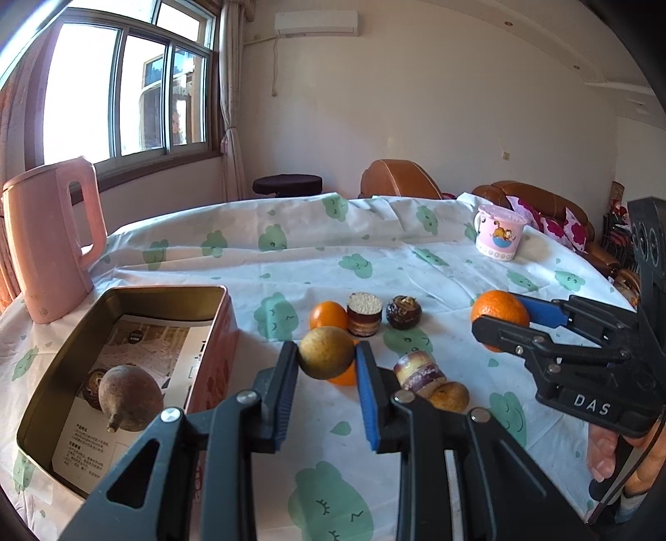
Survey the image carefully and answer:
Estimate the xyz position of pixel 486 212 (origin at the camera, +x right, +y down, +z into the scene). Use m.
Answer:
(0.288, -0.131, 0.378)

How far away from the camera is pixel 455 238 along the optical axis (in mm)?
446

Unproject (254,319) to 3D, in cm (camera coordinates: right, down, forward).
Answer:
(-7.0, 3.4, 24.2)

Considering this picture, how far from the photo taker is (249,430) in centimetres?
6.7

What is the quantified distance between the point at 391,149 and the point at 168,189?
77.70 inches

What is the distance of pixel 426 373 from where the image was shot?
15.6cm

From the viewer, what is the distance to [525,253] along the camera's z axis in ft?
1.29

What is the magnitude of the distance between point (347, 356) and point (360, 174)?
249.1 centimetres

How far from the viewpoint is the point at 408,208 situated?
448 millimetres

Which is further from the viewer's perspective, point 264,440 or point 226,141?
point 226,141

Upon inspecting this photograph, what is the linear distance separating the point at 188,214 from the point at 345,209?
10.45 inches

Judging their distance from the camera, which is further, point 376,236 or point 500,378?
point 376,236

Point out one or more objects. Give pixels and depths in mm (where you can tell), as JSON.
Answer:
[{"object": "open metal tin", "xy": [125, 291], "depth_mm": 200}, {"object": "small round tan-green fruit", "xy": [326, 352], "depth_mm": 108}, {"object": "brown bulb-shaped fruit", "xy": [130, 398], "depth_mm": 110}, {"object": "pink kettle", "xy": [50, 241]}]

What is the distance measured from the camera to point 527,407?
145 mm

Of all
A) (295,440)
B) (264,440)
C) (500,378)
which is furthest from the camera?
(500,378)

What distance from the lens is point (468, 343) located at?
0.22 m

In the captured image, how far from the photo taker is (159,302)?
0.21 meters

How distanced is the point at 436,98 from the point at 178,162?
2353 mm
